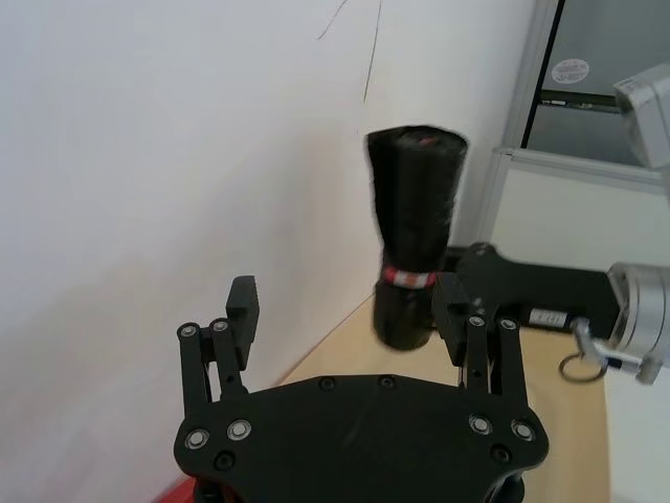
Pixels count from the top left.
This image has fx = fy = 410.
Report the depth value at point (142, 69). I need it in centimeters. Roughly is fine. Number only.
19
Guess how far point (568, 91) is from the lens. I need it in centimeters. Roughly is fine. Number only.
98
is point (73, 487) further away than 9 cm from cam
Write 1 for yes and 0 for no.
1
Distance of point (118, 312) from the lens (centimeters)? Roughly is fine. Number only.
21
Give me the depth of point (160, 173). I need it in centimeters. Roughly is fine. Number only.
21
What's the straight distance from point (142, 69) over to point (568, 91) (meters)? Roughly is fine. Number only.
1.07
